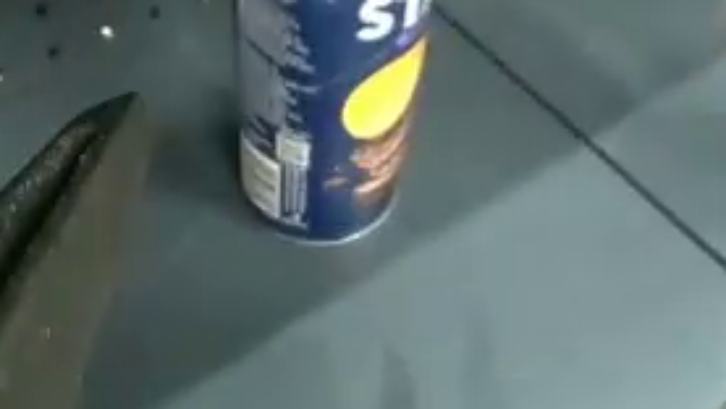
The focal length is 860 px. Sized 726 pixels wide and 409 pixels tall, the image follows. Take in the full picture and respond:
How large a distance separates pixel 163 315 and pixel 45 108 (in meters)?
0.111

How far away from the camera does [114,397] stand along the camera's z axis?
0.940 ft

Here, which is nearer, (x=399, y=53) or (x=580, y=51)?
(x=399, y=53)

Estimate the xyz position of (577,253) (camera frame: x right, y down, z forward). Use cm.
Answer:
(8.5, 1.9, 33.8)

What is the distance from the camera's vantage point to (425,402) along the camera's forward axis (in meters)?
0.296

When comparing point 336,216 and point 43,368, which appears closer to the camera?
point 43,368

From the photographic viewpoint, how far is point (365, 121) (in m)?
0.286

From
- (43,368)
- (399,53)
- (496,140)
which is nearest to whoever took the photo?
(43,368)

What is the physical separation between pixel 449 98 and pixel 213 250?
13.2 cm

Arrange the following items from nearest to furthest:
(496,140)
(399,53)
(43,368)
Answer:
(43,368) < (399,53) < (496,140)

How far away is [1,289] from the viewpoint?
92 millimetres

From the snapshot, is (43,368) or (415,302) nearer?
(43,368)

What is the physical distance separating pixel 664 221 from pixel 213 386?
194mm

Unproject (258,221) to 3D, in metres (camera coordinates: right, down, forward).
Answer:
(-0.040, 0.006, 0.336)

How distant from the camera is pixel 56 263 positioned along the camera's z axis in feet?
0.318

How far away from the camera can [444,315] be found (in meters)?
0.316

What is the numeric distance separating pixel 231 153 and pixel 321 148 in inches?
2.89

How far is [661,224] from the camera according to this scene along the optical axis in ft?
1.160

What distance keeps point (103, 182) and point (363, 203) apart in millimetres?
214

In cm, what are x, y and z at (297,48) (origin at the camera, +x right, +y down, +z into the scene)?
(-2.0, -4.7, 26.0)

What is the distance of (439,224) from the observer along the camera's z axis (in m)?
0.339

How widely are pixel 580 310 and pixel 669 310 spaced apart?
36mm

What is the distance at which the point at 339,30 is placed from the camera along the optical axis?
25.0 cm
